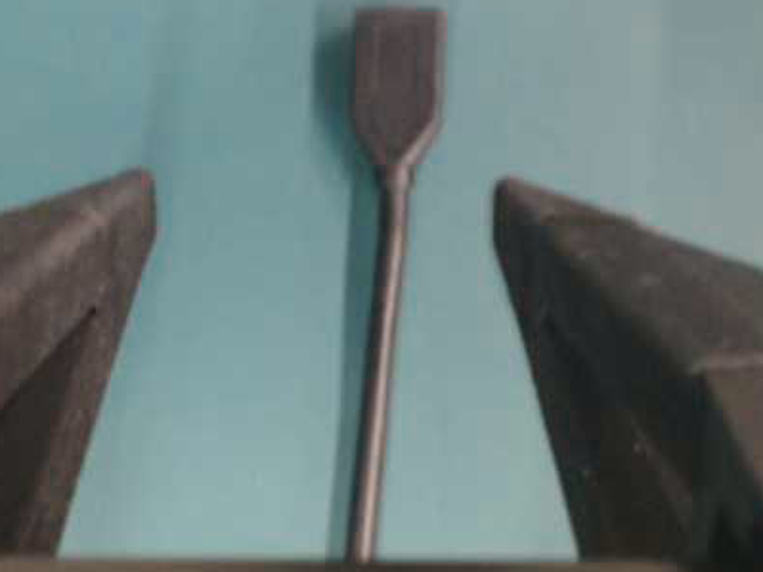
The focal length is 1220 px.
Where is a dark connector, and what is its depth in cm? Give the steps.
Position in the image: (396, 81)
Edges: (383, 486), (400, 8)
Size in pixels = sqrt((400 - 383)^2 + (486 - 8)^2) = 478 px
Real size: about 9.3 cm
Distance from the camera = focal length * real size / size in pixels = 1220 * 9.3 / 478 = 23.7 cm
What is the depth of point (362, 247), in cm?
24.2
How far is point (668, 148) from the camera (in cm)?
24.8
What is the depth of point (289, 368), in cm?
23.8
